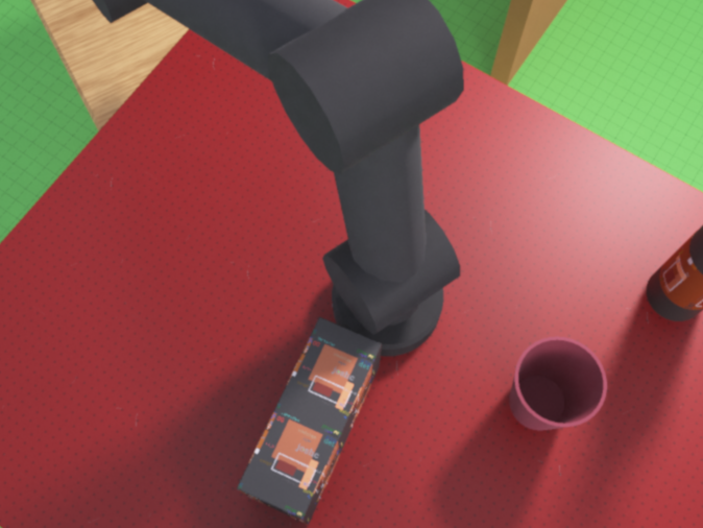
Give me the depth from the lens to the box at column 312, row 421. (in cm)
Approx. 69.0 cm
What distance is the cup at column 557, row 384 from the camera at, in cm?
Approx. 78.8 cm
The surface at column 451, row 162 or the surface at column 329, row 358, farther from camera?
The surface at column 451, row 162
